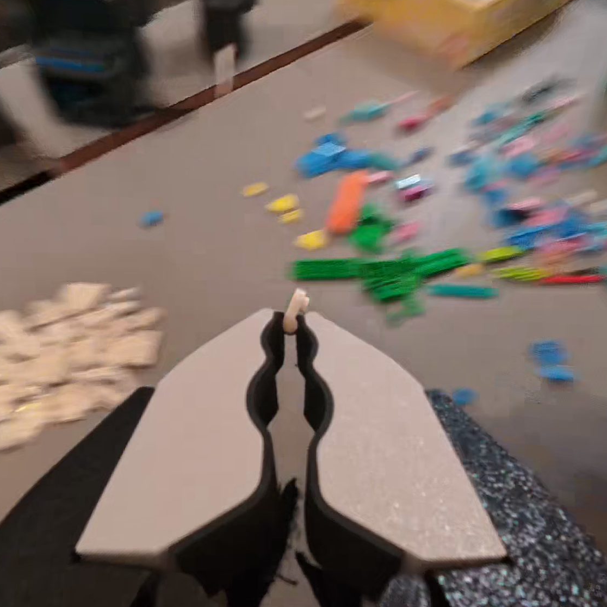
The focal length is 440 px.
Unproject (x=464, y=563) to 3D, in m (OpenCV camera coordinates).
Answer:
(0.023, 0.038, 0.060)

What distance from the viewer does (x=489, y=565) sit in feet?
0.196

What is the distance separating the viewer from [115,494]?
0.067m

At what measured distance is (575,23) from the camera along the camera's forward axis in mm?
605

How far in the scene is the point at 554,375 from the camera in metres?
0.299

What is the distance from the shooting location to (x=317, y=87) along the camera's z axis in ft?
1.592

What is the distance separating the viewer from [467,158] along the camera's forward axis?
0.429 meters

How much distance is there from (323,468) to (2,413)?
0.263m

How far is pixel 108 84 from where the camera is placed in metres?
0.386

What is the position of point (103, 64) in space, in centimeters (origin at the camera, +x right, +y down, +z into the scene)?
(-16.9, -19.5, 38.6)

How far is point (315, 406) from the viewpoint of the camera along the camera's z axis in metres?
0.102

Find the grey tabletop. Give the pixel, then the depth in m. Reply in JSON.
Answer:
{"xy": [116, 256], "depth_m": 0.335}

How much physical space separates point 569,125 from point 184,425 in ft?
1.732

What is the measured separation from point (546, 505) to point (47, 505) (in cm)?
8.0
